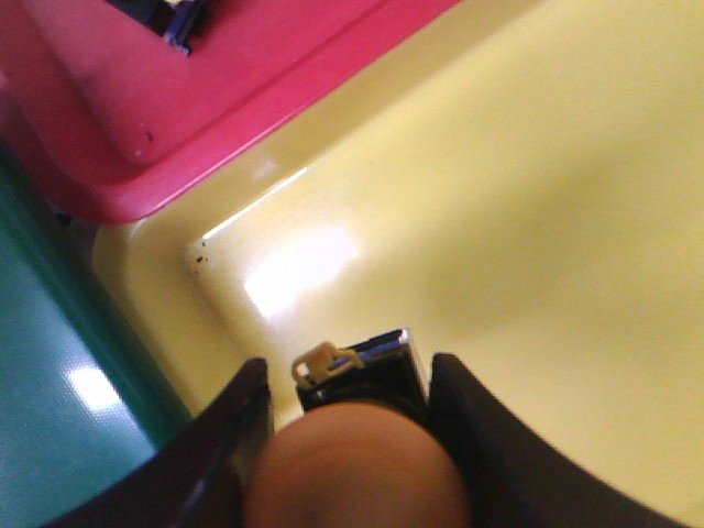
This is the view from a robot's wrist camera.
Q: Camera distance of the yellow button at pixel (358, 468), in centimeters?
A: 8.4 cm.
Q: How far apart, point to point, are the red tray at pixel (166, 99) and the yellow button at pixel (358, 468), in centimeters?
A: 19.1 cm.
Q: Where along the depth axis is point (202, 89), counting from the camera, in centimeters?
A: 22.8 cm.
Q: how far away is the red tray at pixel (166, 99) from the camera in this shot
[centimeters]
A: 22.9 cm.
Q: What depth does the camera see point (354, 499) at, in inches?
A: 3.2 in.
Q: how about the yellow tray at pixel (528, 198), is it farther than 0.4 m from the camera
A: No.
